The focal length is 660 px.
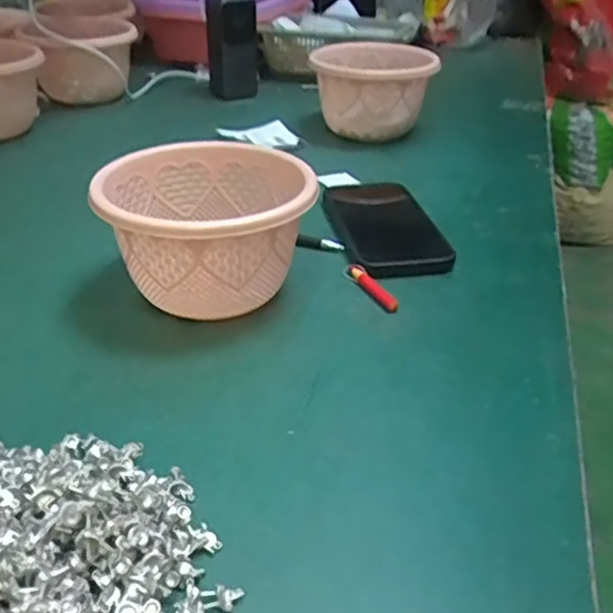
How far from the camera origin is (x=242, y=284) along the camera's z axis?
42.2 cm

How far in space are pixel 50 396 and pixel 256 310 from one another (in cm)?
14.3

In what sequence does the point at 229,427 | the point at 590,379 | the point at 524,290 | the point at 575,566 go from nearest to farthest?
the point at 575,566
the point at 229,427
the point at 524,290
the point at 590,379

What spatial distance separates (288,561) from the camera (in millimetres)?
296

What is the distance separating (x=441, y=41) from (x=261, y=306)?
38.50 inches

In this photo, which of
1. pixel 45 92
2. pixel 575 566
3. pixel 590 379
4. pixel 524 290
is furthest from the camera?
pixel 590 379

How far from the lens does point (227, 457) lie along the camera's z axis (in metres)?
0.344

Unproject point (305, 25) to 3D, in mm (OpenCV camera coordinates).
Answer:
(-2, -451, 1052)

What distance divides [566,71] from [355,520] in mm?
2246

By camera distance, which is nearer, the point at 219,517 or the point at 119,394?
the point at 219,517

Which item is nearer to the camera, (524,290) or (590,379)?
(524,290)

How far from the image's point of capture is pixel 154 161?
482 mm

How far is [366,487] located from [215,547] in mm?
81

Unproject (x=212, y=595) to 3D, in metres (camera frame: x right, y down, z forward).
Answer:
(-0.039, 0.121, 0.274)

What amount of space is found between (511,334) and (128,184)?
11.38 inches

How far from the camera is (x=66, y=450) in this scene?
0.335 metres

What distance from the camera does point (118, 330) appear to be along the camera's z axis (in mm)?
438

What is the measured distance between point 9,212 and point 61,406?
297mm

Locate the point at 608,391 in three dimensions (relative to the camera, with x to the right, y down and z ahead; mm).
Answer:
(676, 191, 1466)

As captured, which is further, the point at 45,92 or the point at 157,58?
the point at 157,58

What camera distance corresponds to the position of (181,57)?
3.358ft

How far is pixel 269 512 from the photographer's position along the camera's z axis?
31.7 cm

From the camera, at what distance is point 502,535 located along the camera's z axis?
0.313 m
